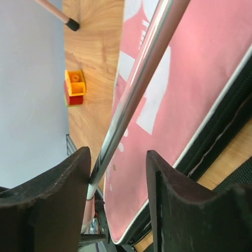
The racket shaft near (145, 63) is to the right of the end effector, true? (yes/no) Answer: Yes.
